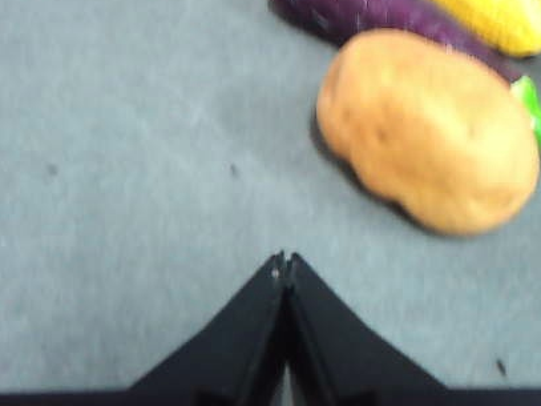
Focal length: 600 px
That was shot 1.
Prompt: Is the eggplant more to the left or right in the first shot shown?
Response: right

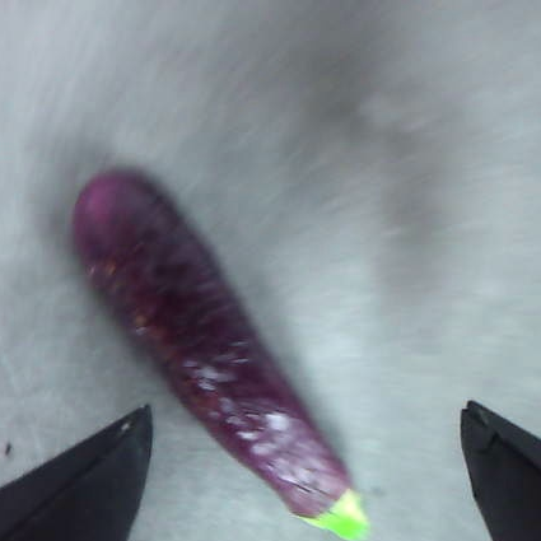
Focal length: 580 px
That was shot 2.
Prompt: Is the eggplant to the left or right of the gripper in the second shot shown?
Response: left

